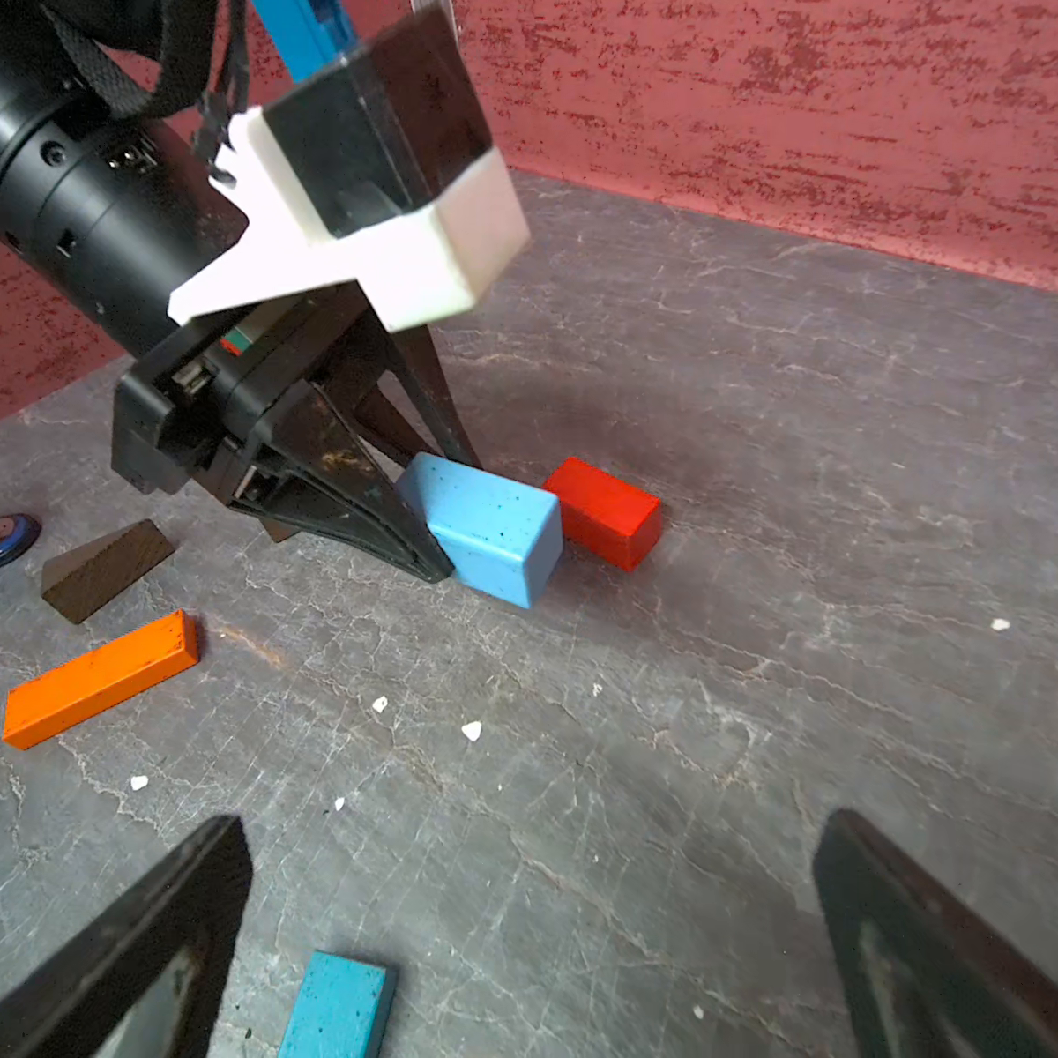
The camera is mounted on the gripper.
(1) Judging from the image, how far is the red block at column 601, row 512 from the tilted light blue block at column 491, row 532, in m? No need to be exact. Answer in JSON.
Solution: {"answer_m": 0.12}
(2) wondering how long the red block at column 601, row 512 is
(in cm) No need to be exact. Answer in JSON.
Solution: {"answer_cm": 7}
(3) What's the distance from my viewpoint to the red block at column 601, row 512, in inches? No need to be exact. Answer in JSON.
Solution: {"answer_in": 12}
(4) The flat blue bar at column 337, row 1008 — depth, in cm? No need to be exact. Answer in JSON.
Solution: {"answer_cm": 20}
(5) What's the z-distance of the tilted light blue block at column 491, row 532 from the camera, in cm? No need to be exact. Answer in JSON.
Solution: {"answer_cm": 19}
